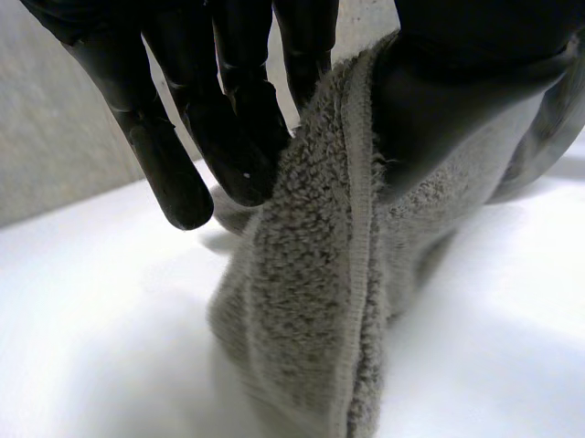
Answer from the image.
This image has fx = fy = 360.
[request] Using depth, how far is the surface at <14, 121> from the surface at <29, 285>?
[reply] I get 25.8 centimeters.
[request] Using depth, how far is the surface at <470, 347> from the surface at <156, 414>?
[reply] I get 26.9 centimeters.
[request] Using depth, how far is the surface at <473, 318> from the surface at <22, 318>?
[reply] I get 46.1 centimeters.
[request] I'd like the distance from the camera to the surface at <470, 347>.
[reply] The camera is 30.4 centimeters from the surface at <470, 347>.
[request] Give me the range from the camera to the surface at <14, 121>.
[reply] About 52.0 centimeters from the camera.
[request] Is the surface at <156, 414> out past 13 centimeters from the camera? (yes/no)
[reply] Yes
